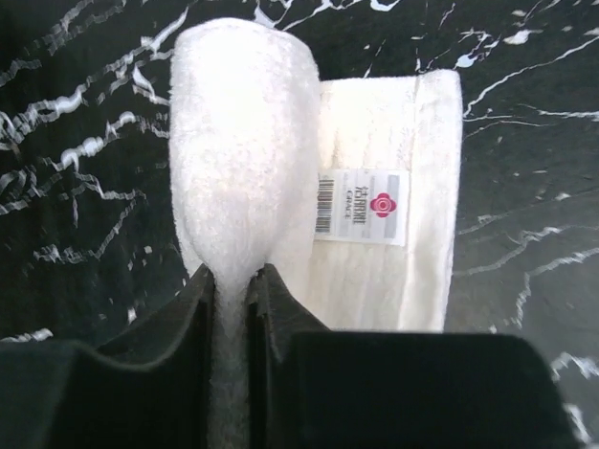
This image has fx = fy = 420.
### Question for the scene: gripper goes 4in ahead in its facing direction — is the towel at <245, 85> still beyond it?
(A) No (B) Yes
(A) No

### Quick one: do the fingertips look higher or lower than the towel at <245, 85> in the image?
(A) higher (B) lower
(B) lower

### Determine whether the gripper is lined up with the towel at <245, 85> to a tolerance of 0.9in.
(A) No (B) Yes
(A) No

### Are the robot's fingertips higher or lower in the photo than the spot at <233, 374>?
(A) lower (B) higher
(B) higher

